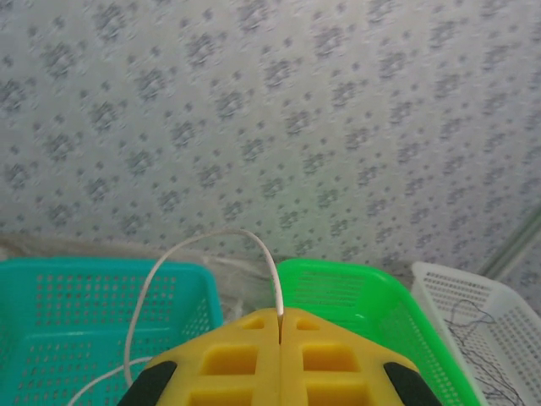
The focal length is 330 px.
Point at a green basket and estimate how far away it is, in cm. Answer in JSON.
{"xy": [359, 298], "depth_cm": 62.4}
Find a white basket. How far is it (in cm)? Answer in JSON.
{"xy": [487, 325], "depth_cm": 71.2}
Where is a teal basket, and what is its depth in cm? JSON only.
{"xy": [66, 308], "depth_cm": 42.3}
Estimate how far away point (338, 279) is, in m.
0.596
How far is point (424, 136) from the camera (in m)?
0.614
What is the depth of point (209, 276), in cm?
46.2
